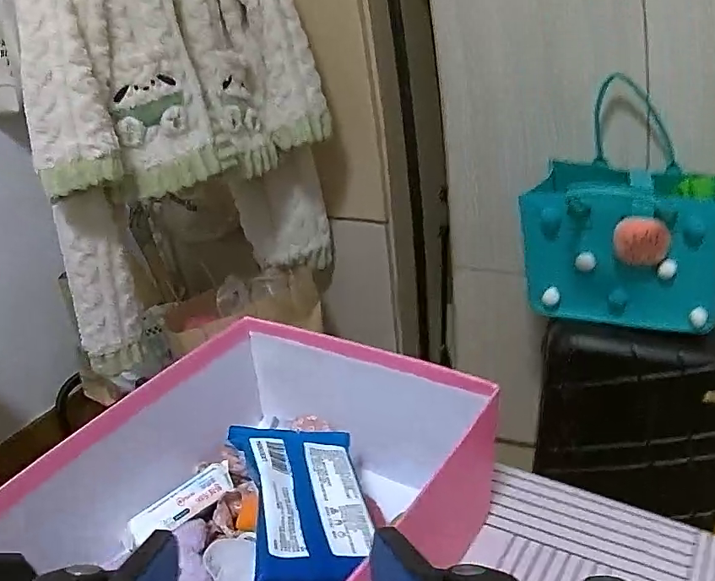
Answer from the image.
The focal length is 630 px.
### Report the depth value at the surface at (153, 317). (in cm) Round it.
124 cm

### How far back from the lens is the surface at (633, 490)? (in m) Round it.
0.90 m

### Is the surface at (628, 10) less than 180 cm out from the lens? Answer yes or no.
Yes

